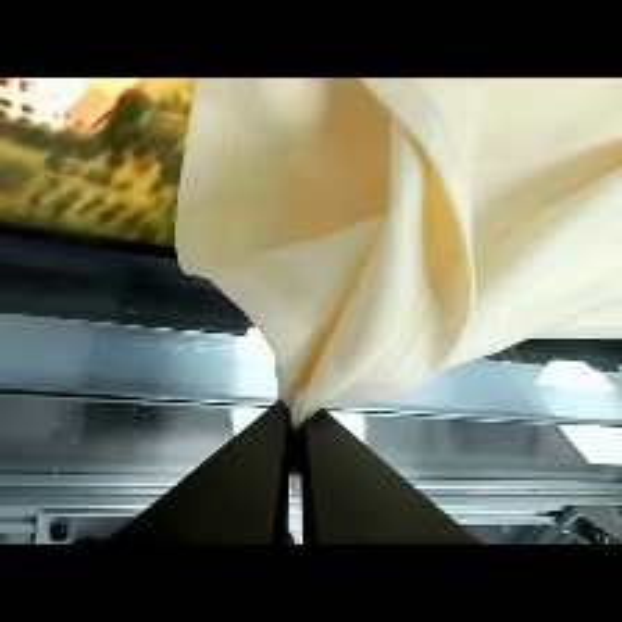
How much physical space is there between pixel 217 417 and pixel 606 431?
23.5 centimetres

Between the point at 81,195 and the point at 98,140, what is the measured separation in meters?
0.023

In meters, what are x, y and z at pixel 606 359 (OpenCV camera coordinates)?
(0.168, 0.020, 0.353)

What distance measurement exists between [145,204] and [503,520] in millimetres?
291

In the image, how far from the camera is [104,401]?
0.952 ft

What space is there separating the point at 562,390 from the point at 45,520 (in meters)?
0.270

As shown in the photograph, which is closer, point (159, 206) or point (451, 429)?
point (159, 206)

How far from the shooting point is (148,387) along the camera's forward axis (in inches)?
11.48

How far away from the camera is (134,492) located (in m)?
0.324

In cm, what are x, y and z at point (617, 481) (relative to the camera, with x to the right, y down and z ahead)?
(20.9, 10.2, 42.5)

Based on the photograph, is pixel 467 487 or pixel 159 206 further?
pixel 467 487

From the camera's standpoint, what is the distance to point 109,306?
267mm

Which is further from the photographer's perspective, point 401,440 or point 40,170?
point 401,440

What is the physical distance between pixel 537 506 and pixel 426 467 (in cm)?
8.6

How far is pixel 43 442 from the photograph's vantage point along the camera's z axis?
297mm

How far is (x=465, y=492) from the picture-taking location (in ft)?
1.285

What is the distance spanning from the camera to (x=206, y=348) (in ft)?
0.941

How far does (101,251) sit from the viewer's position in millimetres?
255

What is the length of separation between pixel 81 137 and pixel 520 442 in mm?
288

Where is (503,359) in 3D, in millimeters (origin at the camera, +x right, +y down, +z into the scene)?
(108, 19, 335)

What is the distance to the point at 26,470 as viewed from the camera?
30.4cm
